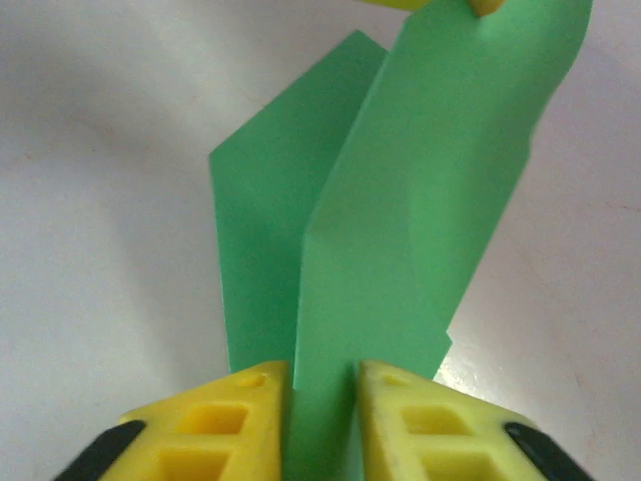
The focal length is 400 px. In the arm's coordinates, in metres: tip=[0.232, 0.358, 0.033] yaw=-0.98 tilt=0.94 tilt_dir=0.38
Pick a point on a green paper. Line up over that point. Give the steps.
Green paper: at (433, 157)
Where the gripper would land: (324, 381)
Gap right in the image ≈ 0.040 m
Gap up in the image ≈ 0.076 m
Image right, in the arm's axes = (cos(yaw), sin(yaw)) = (cos(-0.98), sin(-0.98)) = (0.557, -0.830)
Image up, in the arm's axes = (-sin(yaw), cos(yaw)) = (0.830, 0.557)
Move = gap right × image right + gap up × image up = 0.040 × (0.557, -0.830) + 0.076 × (0.830, 0.557) = (0.085, 0.009) m
Goal = tip + move = (0.232, 0.358) + (0.085, 0.009) = (0.317, 0.367) m
Length of the move = √(0.085² + 0.009²) = 0.085 m
Lined up before the move (within 0.02 m)? 0.085 ≥ 0.02, so no
